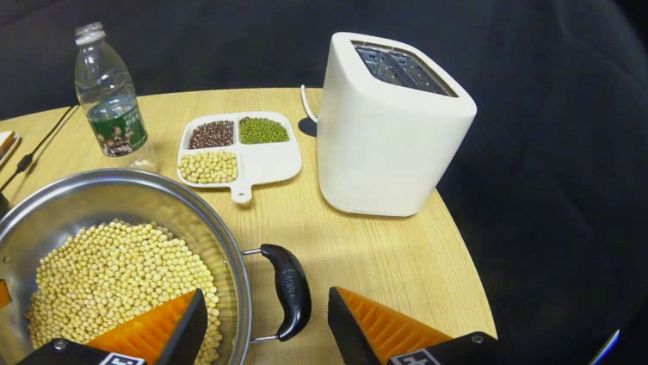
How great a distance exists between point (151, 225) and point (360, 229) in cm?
19.0

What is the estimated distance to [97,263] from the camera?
175 mm

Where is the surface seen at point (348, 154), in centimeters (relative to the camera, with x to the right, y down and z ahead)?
(2.1, -2.5, 22.6)

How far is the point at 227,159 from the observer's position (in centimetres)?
28.9

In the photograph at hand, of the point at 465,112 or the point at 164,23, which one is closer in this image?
the point at 465,112

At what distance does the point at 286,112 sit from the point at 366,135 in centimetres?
24.7

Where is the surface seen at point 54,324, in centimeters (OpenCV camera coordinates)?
(-20.8, 13.4, 11.9)

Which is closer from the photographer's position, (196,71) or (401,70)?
(401,70)

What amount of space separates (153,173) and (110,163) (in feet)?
0.323

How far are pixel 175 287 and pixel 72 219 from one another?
12.9 cm

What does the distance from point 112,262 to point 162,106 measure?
1.144ft

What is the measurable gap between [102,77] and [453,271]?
0.372m

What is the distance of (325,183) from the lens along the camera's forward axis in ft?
0.862

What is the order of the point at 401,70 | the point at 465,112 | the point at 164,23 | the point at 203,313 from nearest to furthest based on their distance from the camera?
the point at 203,313, the point at 465,112, the point at 401,70, the point at 164,23

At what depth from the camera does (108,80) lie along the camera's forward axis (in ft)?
0.583

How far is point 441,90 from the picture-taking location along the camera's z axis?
0.237 metres

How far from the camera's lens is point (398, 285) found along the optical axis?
21.9 cm

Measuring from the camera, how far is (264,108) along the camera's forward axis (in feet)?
1.410

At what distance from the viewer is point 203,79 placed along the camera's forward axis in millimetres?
526

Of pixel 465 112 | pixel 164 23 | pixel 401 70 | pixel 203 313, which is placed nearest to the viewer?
pixel 203 313

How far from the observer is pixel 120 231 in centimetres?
20.1

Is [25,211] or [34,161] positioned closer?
[25,211]

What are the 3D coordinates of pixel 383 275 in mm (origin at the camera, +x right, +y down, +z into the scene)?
(54, 86, 225)
